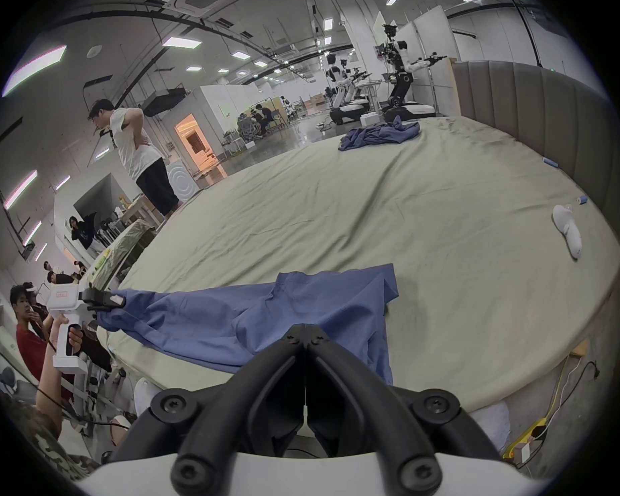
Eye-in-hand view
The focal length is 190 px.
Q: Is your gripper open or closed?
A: Your gripper looks closed, with its fingertips together.
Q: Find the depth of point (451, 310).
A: 18.0 cm
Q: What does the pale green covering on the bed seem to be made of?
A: Fabric
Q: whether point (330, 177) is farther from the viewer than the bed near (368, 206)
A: yes
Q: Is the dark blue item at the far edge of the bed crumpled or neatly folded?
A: Crumpled
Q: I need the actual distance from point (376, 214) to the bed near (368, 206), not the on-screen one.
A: 3.2 cm
